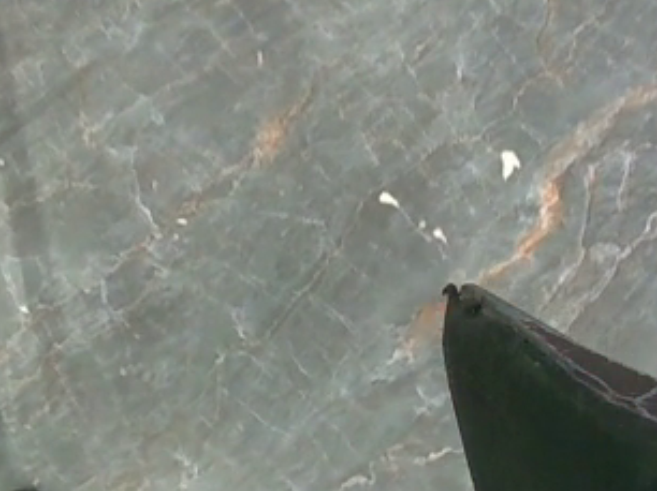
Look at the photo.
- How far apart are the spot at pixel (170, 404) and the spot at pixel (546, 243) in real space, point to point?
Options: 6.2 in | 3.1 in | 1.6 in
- 6.2 in
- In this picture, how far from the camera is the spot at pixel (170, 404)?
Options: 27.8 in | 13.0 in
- 13.0 in
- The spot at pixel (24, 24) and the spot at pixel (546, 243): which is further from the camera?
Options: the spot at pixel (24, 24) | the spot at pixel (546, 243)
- the spot at pixel (24, 24)
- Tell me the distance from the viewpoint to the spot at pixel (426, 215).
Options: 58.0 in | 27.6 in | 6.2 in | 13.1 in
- 13.1 in
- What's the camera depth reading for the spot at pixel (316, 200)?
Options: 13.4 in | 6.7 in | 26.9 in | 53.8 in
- 13.4 in
